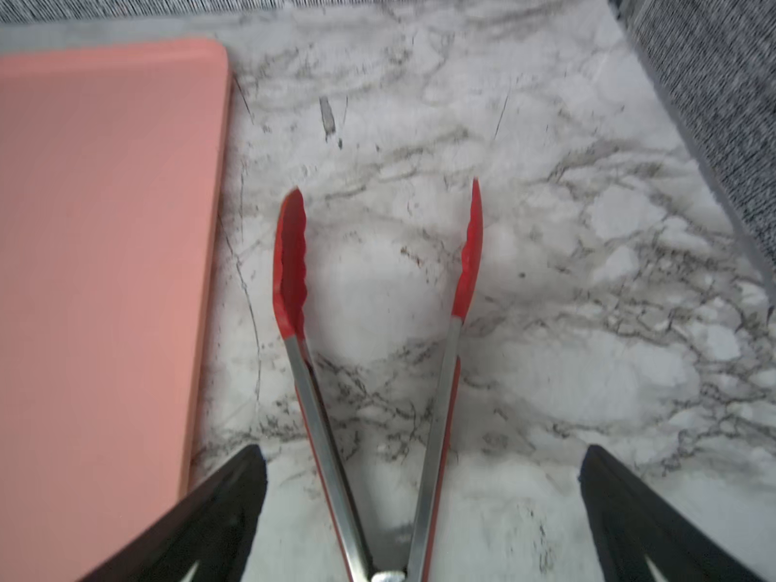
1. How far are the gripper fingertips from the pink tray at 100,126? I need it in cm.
34.6
